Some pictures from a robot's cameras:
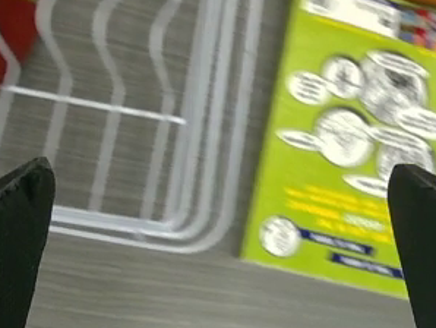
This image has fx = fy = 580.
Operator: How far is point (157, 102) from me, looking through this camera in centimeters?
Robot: Estimated at 36.2 cm.
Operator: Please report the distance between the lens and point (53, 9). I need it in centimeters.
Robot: It's roughly 35.8 cm from the lens.
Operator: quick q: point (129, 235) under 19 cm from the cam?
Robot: no
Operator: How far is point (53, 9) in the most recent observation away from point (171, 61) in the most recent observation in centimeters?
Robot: roughly 8.1 cm
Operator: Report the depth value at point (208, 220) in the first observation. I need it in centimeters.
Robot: Point (208, 220) in the first observation sits about 35.6 cm away.
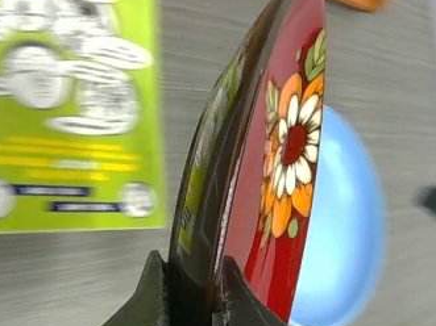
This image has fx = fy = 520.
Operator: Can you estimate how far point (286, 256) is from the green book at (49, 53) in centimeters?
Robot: Somewhere around 17.8 cm.
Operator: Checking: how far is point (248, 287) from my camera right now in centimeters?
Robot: About 10.8 cm from the camera.
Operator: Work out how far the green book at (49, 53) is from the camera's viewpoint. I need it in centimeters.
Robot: 29.8 cm, roughly.
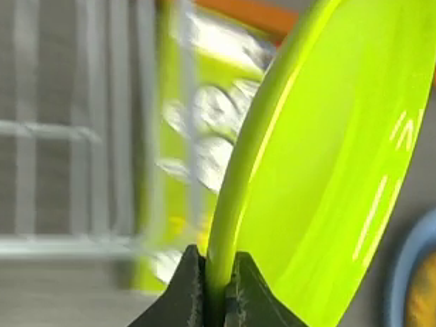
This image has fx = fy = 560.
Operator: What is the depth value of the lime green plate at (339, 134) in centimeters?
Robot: Looks like 20.1 cm.
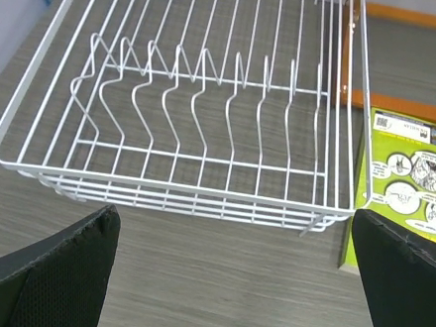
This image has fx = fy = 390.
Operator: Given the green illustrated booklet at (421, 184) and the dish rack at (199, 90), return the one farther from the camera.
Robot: I'd go with the dish rack.
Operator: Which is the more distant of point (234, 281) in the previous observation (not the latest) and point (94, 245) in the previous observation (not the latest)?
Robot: That would be point (94, 245) in the previous observation (not the latest).
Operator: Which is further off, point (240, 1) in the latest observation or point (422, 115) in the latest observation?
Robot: The farther one is point (240, 1) in the latest observation.
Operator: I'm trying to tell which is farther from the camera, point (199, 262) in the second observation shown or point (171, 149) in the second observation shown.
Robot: My answer is point (171, 149) in the second observation shown.
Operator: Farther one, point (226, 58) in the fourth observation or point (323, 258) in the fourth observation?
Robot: That's point (226, 58) in the fourth observation.
